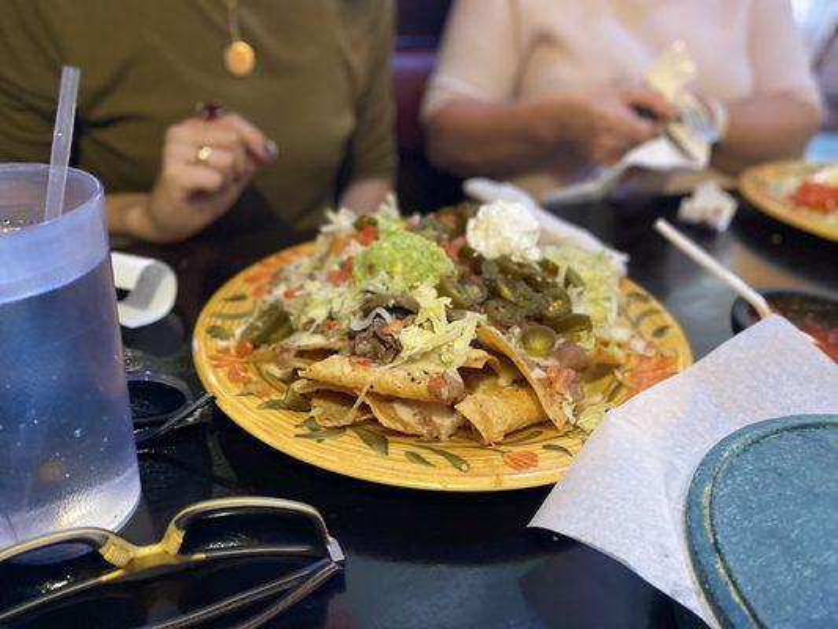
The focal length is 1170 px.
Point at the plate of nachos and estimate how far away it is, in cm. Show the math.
Position in the image: (434, 348)
Endpoints: (194, 348), (689, 348)
Size in pixels = 689 − 194 = 495 px
True size ≈ 27.8 cm
Distance = focal length × true size / size in pixels = 1170 × 27.8 / 495 = 65.7 cm
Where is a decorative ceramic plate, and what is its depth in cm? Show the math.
Position in the image: (392, 447)
Endpoints: (203, 381), (684, 367)
Size in pixels = √((684 − 203)² + (381 − 367)²) = 481 px
True size ≈ 24.6 cm
Distance = focal length × true size / size in pixels = 1170 × 24.6 / 481 = 59.8 cm
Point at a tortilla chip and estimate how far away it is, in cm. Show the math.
Position in the image: (381, 379)
Endpoints: (304, 370), (459, 390)
Size in pixels = √((459 − 304)² + (390 − 370)²) = 156 px
True size ≈ 8.2 cm
Distance = focal length × true size / size in pixels = 1170 × 8.2 / 156 = 61.5 cm
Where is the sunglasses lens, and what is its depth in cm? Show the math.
Position in the image: (252, 532)
Endpoints: (186, 532), (318, 532)
Size in pixels = 318 − 186 = 132 px
True size ≈ 6.3 cm
Distance = focal length × true size / size in pixels = 1170 × 6.3 / 132 = 55.8 cm
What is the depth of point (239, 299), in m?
0.74
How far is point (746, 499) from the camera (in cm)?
49.7
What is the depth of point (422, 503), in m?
0.58
